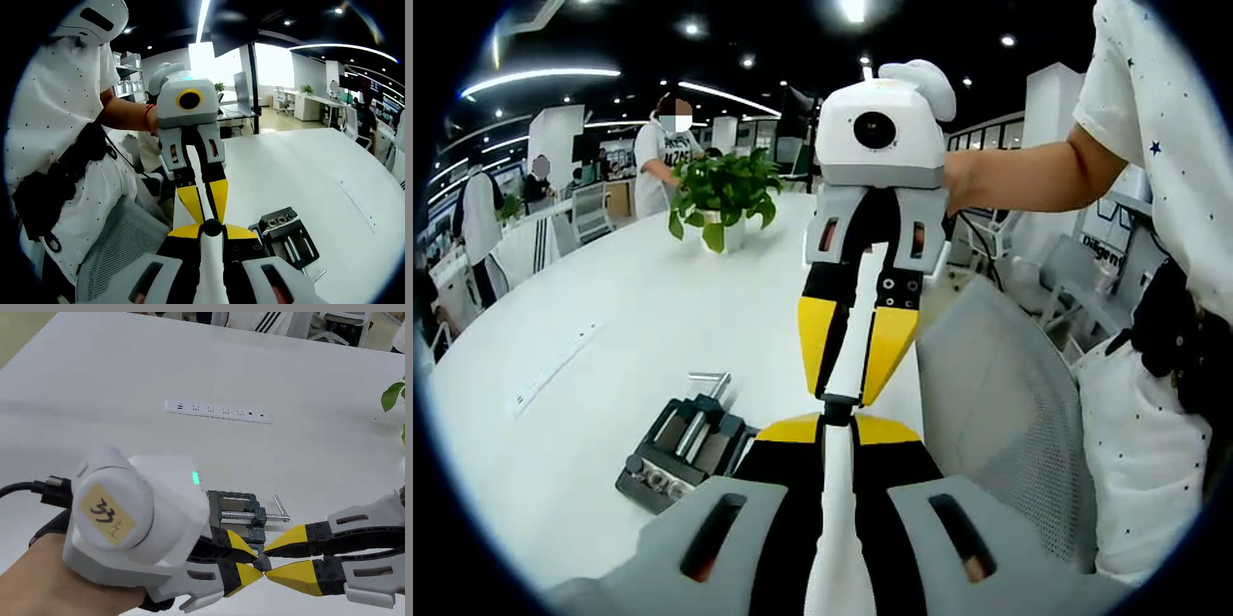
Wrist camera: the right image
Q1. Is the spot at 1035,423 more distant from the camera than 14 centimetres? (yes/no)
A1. Yes

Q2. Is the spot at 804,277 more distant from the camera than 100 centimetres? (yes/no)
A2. No

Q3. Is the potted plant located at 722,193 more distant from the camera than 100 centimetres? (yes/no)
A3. No

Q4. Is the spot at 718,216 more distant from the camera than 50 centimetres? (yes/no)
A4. Yes

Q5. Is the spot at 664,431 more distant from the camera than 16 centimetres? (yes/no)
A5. Yes

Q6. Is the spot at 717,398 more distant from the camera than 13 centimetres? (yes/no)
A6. Yes

